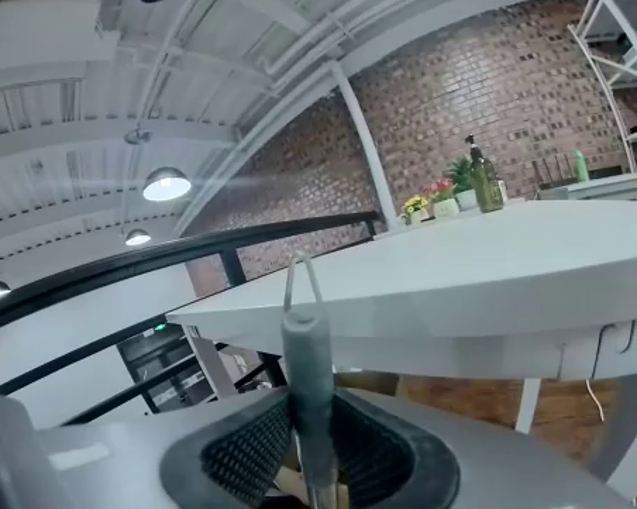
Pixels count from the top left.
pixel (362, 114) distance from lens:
1.58 m
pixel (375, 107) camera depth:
1.51 m
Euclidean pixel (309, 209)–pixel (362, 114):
0.96 m
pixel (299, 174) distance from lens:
2.10 m
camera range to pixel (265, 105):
2.23 m
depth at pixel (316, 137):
1.89 m
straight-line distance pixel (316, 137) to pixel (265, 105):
0.93 m
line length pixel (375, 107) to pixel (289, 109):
0.88 m
